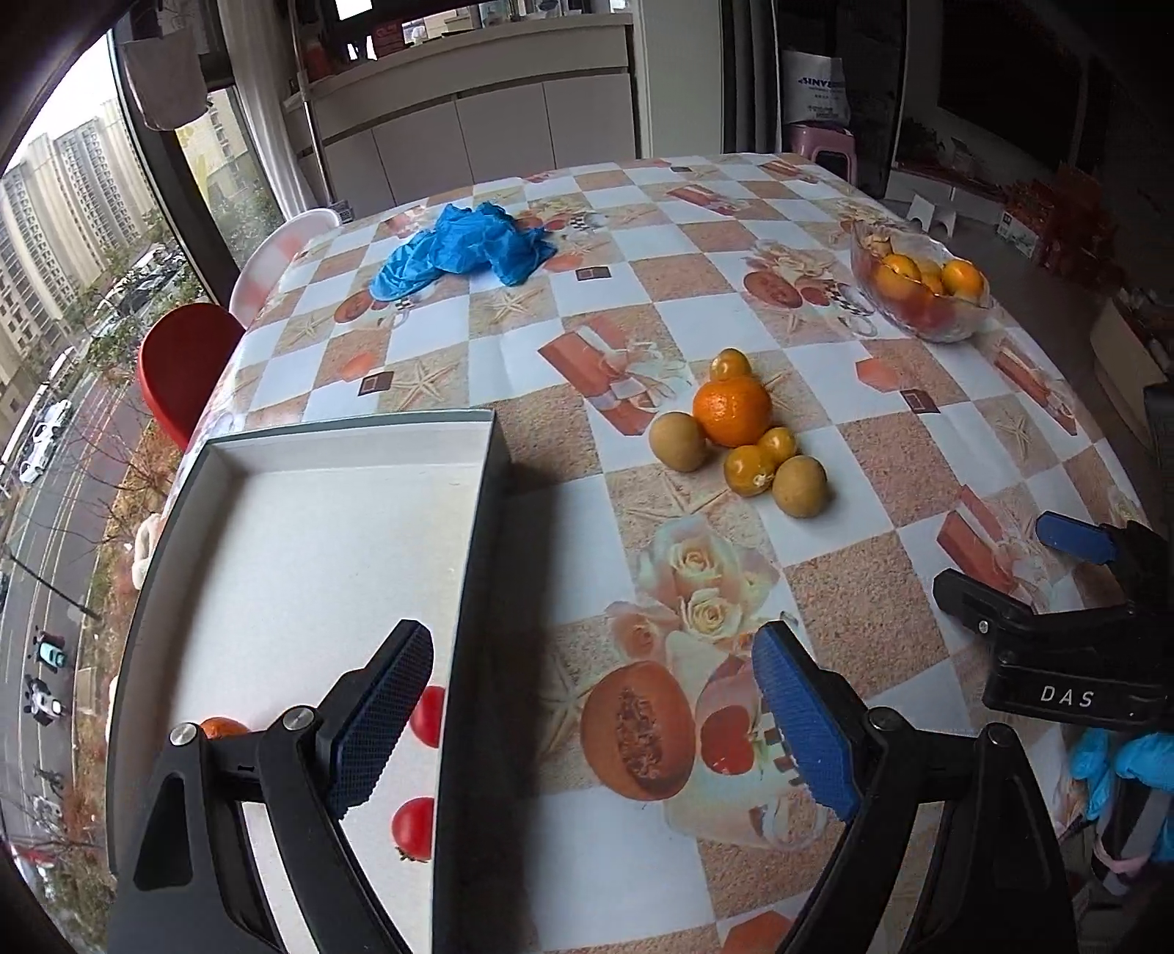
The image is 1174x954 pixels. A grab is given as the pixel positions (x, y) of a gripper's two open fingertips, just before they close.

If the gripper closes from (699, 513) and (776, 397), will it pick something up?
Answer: Yes

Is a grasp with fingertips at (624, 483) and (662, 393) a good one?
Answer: No

